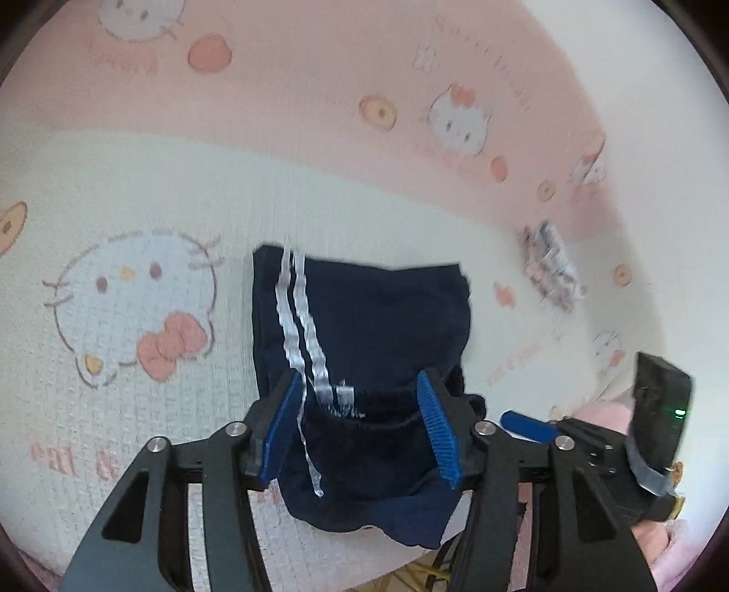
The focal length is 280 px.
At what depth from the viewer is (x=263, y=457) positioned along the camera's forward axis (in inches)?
2.70

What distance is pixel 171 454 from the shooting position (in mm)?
62

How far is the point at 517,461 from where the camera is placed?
6.1cm

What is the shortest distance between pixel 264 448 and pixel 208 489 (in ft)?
0.074

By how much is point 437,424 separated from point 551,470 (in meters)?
0.045

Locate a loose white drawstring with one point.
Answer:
(316,481)

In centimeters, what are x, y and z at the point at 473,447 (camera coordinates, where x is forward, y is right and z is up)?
(7.2, 3.4, -4.4)

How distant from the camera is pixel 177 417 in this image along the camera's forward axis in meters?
0.147

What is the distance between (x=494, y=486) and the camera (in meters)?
0.054

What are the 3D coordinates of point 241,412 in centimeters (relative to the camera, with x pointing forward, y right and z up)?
(17.2, -8.4, -7.7)

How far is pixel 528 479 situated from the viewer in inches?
2.49

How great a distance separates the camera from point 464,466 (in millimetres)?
65

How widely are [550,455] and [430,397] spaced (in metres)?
0.051

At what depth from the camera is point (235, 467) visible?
0.202ft
